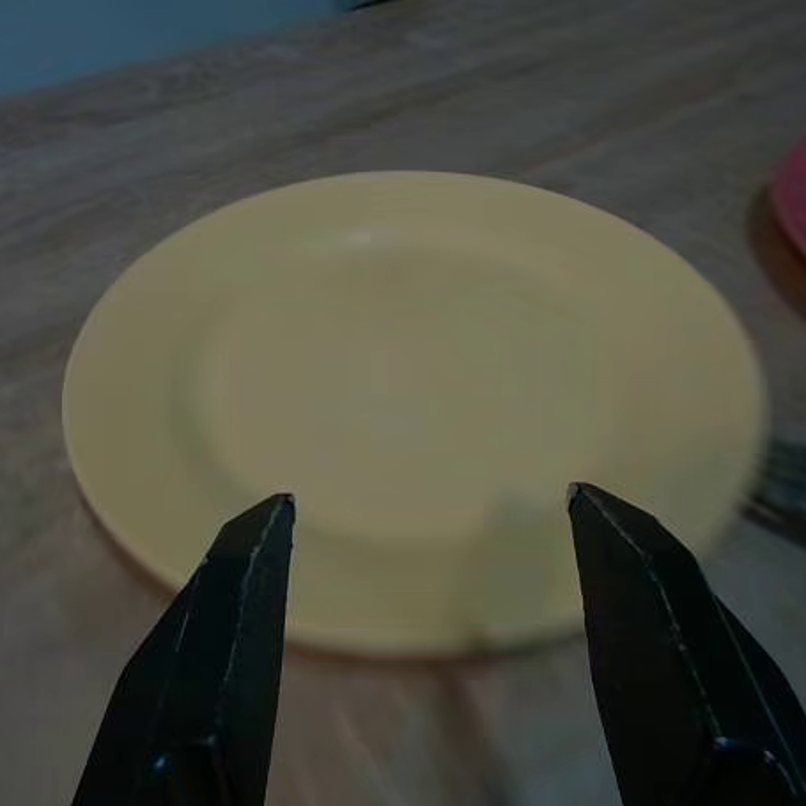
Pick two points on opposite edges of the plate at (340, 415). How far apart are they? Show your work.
Actual span ~ 19.4 cm
Edges: (62, 415), (766, 415)
Span in pixels = 766 - 62 = 704 px
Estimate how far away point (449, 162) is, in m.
0.342
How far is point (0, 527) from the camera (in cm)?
20.5
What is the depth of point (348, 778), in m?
0.155
